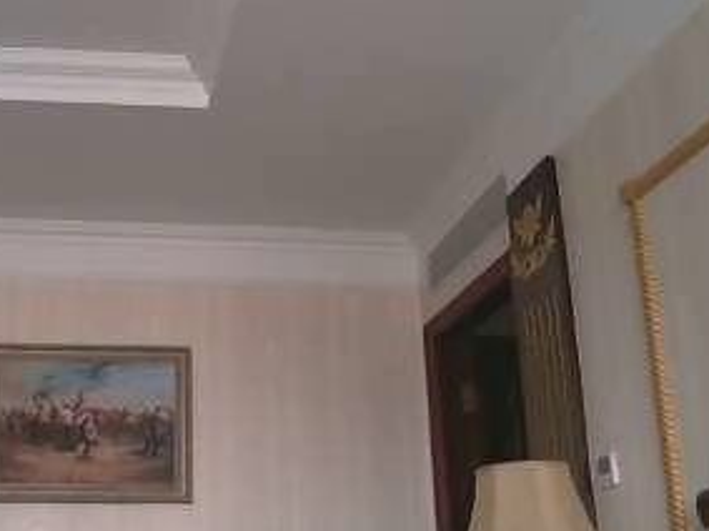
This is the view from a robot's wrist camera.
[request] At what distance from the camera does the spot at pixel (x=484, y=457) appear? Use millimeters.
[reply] The spot at pixel (x=484, y=457) sits about 3687 mm away.
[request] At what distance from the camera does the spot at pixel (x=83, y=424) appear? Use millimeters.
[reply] The spot at pixel (x=83, y=424) sits about 3510 mm away.
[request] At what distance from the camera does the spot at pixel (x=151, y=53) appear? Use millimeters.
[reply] The spot at pixel (x=151, y=53) sits about 2963 mm away.
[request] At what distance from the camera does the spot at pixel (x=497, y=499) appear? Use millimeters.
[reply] The spot at pixel (x=497, y=499) sits about 2480 mm away.
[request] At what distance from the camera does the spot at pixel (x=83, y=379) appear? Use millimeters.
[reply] The spot at pixel (x=83, y=379) sits about 3570 mm away.
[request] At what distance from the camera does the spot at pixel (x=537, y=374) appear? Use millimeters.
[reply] The spot at pixel (x=537, y=374) sits about 2996 mm away.
